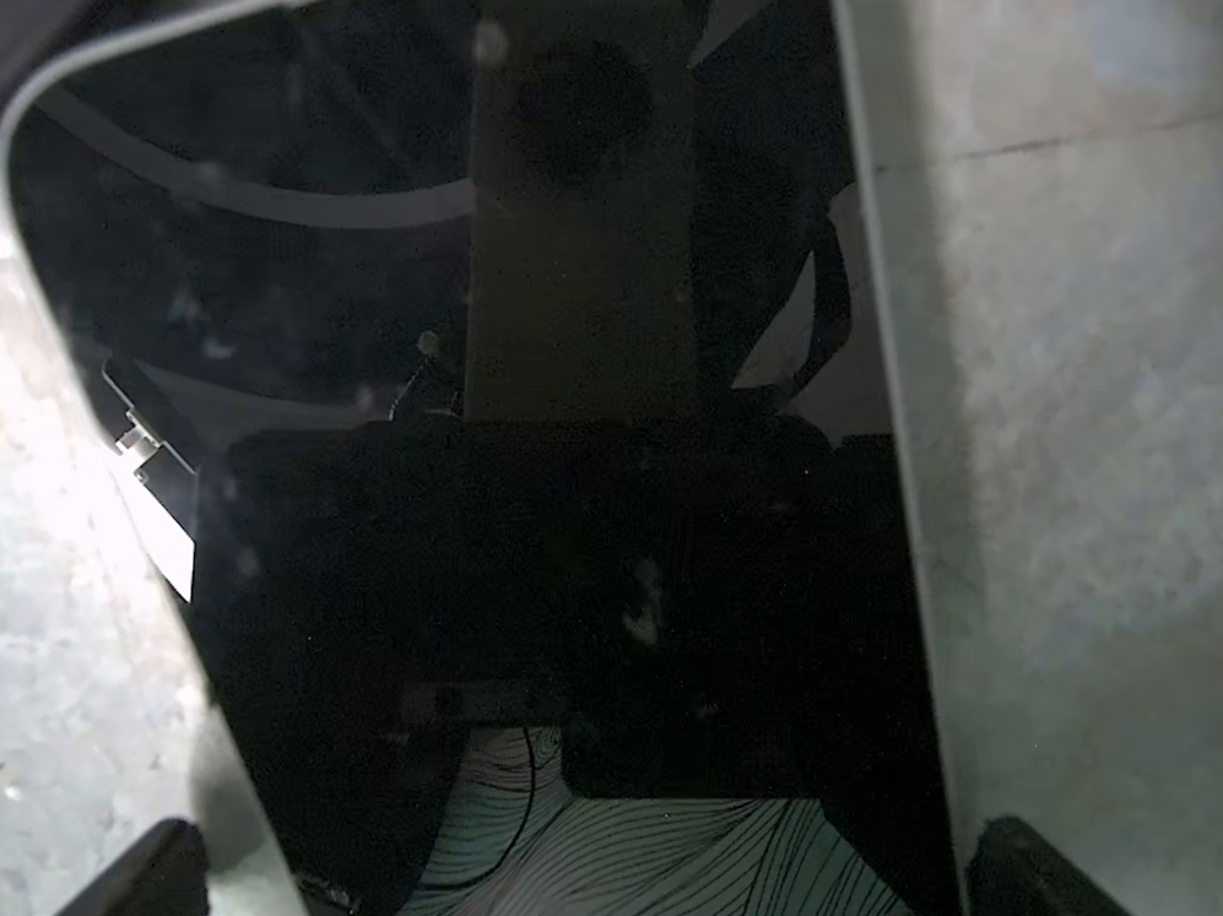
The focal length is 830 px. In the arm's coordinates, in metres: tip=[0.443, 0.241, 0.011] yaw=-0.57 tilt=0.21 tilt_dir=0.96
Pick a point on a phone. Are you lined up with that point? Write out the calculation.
Phone: pixel (440, 215)
Where the gripper would land: (566, 869)
Offset right in the picture ~ -0.011 m
Offset up in the picture ~ 0.069 m
Picture right, in the arm's axes = (cos(yaw), sin(yaw)) = (cos(-0.57), sin(-0.57)) = (0.842, -0.540)
Picture up, in the arm's axes = (-sin(yaw), cos(yaw)) = (0.540, 0.842)
Move = offset right * picture right + offset up * picture up = -0.011 * (0.842, -0.540) + 0.069 * (0.540, 0.842) = (0.028, 0.064) m
Target = tip + move = (0.443, 0.241) + (0.028, 0.064) = (0.471, 0.305) m
Length of the move = sqrt(0.028**2 + 0.064**2) = 0.070 m
Lined up (within 0.02 m)? 0.070 >= 0.02, so no
